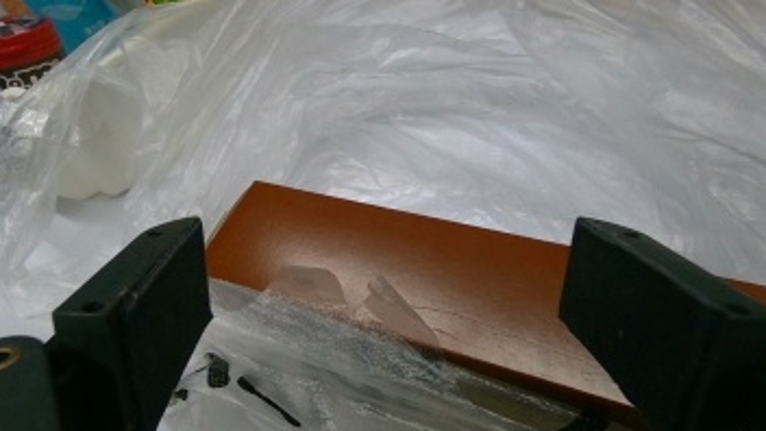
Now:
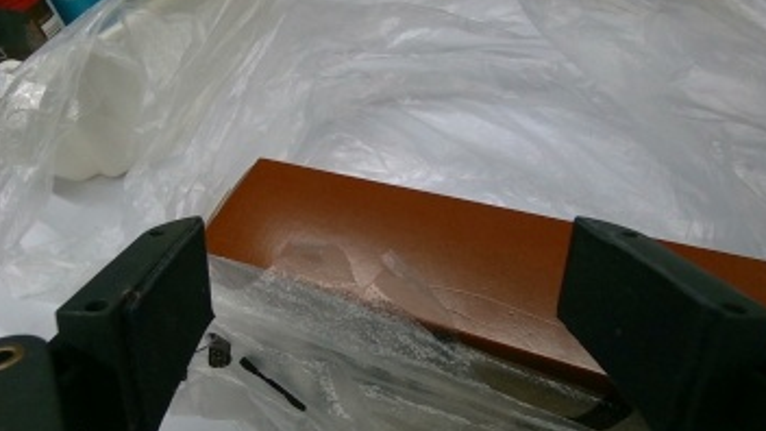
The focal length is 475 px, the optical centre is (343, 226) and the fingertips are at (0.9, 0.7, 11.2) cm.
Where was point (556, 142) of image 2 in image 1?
[543, 158]
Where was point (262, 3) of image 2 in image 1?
[256, 28]
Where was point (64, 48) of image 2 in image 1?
[65, 77]
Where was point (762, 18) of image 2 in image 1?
[729, 48]
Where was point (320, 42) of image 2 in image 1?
[314, 63]
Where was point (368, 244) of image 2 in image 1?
[359, 266]
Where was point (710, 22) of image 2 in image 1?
[682, 49]
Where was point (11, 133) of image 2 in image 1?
[16, 160]
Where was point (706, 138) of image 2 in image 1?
[682, 157]
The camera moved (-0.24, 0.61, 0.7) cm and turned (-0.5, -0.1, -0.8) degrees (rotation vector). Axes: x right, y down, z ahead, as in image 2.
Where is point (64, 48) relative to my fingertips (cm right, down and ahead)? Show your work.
In image 1: (65, 77)
Lens distortion: small
Corrected for the turn = (65, 77) rotated by (0.5, 0.1, 0.8) degrees = (67, 69)
Disparity in y = 69 - 48 = 21 px
Pixels from centre = 69 - 226 = -157 px
Depth = (focal length × move down - pixels from centre × move ahead) / disparity = (475 × 0.61 - (-157) × 0.7) / 21 = (289.75 - (-109.9)) / 21 = 399.65 / 21 = 19.0 cm
Right of the camera ≈ -11.3 cm
Down from the camera ≈ -7.2 cm
From the fingertips = (right, down, depth) - fingertips = (-11.3, -7.2, 19.0) - (0.9, 0.7, 11.2) = (-12.2, -7.9, 7.8) cm
Is that point where the fingertips would close? no
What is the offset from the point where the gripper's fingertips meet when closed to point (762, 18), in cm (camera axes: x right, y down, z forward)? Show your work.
In image 1: (729, 48)
Lens distortion: small
Corrected for the turn = (729, 48) rotated by (0.5, 0.1, 0.8) degrees = (734, 48)
Disparity in y = 48 - 18 = 30 px
Pixels from centre = 48 - 226 = -178 px
Depth = (focal length × move down - pixels from centre × move ahead) / disparity = (475 × 0.61 - (-178) × 0.7) / 30 = (289.75 - (-124.6)) / 30 = 414.35 / 30 = 13.8 cm
Right of the camera = (x - centre x) × depth / focal length = (762 - 343) × 13.8 / 475 = 12.2 cm
Down from the camera = (y - centre y) × depth / focal length = (18 - 226) × 13.8 / 475 = -6.0 cm
From the fingertips = (right, down, depth) - fingertips = (12.2, -6.0, 13.8) - (0.9, 0.7, 11.2) = (11.3, -6.7, 2.6) cm
Is that point where the fingertips would close? no
